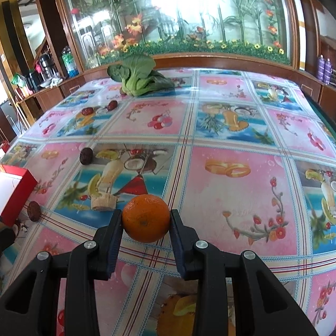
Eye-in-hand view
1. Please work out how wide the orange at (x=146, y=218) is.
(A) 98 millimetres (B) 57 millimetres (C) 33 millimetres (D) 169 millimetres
C
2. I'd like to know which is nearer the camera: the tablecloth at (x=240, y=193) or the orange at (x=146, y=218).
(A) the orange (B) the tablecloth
A
